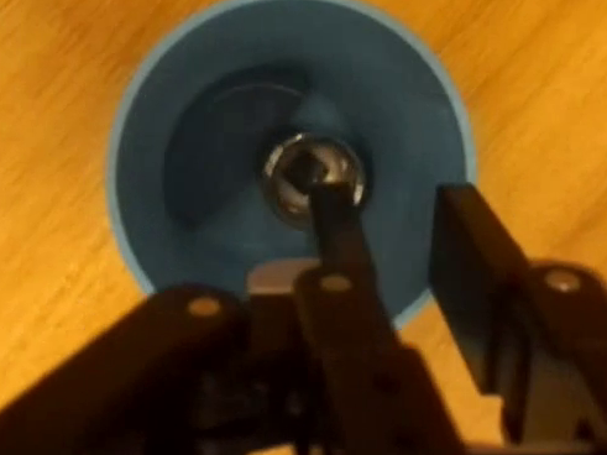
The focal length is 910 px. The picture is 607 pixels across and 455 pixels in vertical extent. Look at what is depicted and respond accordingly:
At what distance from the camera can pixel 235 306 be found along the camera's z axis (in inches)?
4.76

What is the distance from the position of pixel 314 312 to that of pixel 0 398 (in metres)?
0.18

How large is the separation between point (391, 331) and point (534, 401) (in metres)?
0.03

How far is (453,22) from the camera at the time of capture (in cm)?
27.0

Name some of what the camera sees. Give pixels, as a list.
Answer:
- cup (423, 124)
- small silver metal ring (289, 156)

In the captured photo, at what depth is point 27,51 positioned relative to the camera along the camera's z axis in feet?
0.84

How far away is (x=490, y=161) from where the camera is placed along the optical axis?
0.903 ft

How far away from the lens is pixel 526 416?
0.13 m

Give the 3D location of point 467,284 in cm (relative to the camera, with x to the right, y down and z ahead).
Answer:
(2.7, 0.9, 15.6)

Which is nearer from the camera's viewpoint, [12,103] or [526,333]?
[526,333]

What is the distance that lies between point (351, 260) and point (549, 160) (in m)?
0.16

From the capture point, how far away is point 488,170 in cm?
27.5

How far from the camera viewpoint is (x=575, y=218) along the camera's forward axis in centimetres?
27.9

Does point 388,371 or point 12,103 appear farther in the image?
point 12,103

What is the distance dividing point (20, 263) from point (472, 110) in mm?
142

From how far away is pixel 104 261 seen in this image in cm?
26.6

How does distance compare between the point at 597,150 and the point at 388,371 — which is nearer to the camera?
the point at 388,371

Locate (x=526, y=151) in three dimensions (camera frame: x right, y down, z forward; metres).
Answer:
(0.066, -0.023, 0.276)
